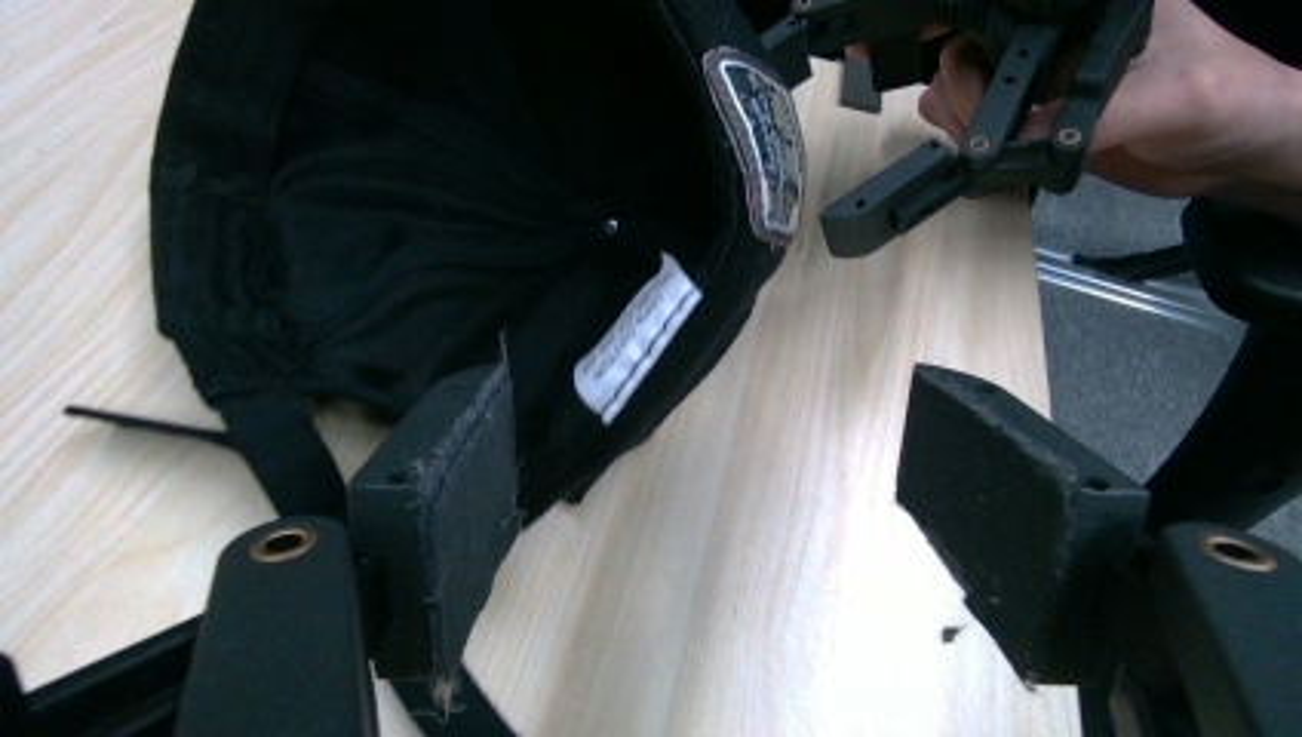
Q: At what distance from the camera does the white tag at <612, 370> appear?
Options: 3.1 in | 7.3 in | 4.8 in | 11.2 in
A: 4.8 in
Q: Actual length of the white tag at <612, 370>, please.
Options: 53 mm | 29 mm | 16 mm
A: 29 mm
